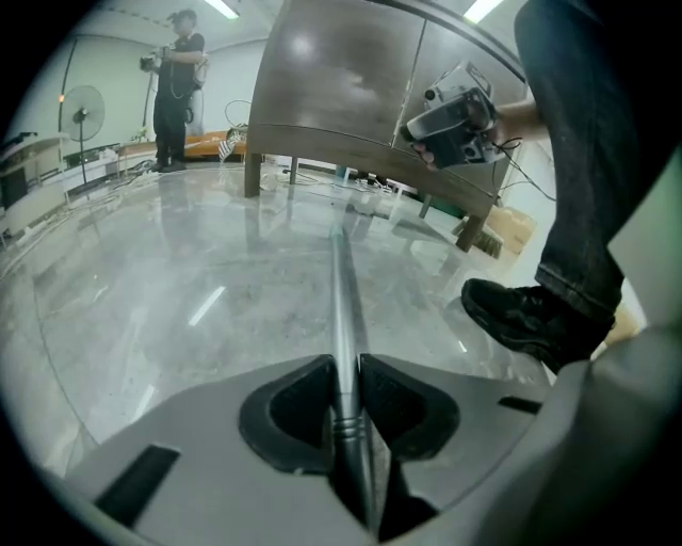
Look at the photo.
From where the camera is, is point (250,353) the more distant one compared to point (270,256)?
(1) Yes
(2) No
=> (2)
Tell me if point (240,283) is farther away than point (456,186).
(1) No
(2) Yes
=> (1)
Can you see whether point (270,204) or point (439,275) is farther from the camera?
(1) point (439,275)
(2) point (270,204)
=> (2)
What's the camera depth reading for point (393,151)?
(1) 11.2 cm
(2) 35.1 cm
(3) 19.8 cm
(4) 62.1 cm
=> (2)
How far apart, point to point, are point (439,275) and point (456,186)?
(1) 19.6 cm
(2) 51.1 cm
(3) 31.6 cm
=> (3)
